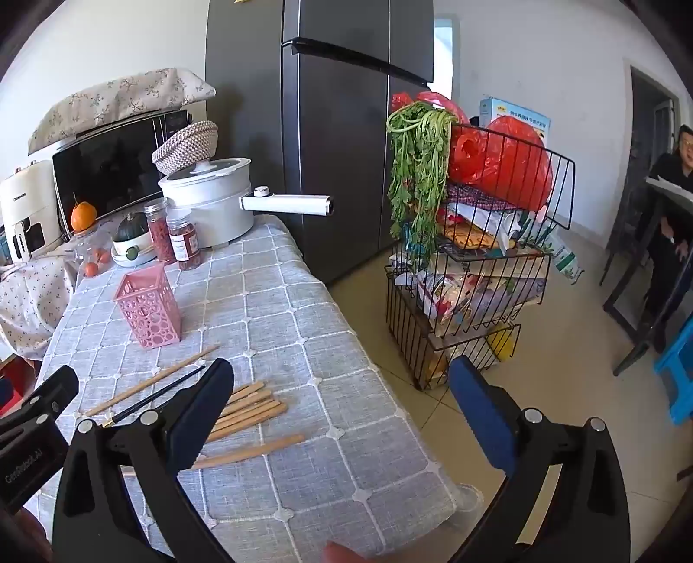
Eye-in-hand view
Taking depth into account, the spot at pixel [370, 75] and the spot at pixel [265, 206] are 0.587 m apart.
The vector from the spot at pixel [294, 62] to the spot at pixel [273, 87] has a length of 0.105 m.
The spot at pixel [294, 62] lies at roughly 0.486 m from the camera.
